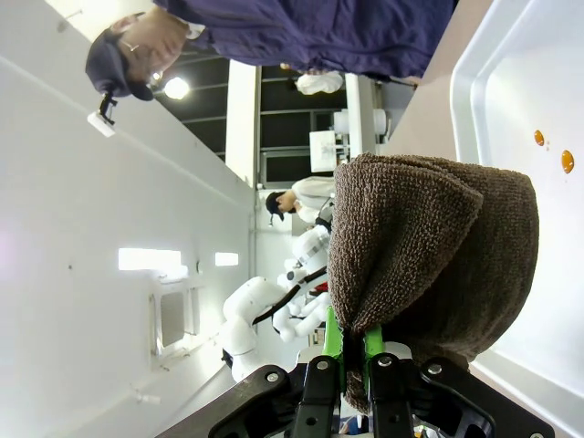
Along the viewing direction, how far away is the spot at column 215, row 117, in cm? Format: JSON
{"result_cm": 582.5}
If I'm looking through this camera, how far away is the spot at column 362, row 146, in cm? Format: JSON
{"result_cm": 194.0}
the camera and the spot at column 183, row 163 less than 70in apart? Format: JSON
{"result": false}
